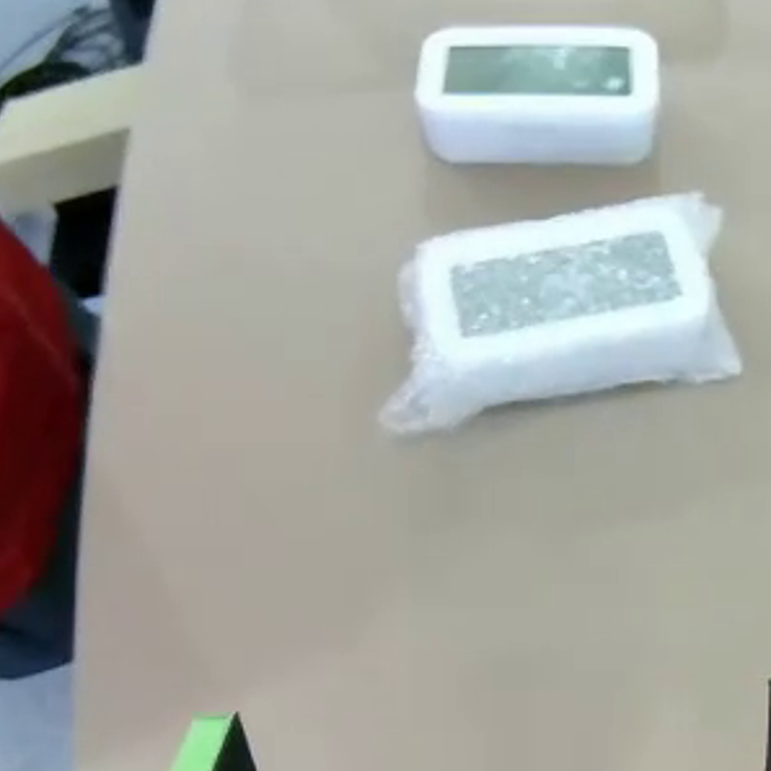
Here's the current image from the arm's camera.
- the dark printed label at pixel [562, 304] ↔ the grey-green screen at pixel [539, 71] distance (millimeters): 163
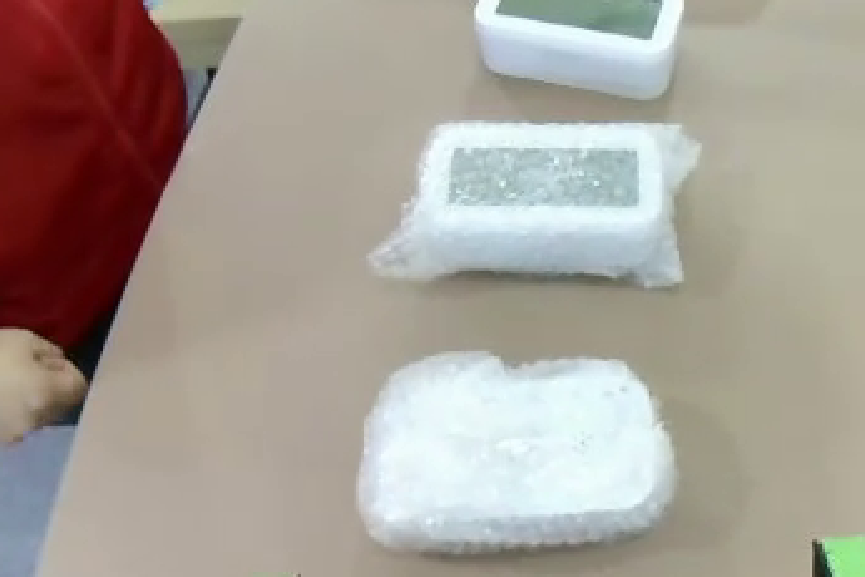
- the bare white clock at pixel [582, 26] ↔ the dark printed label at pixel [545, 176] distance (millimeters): 134
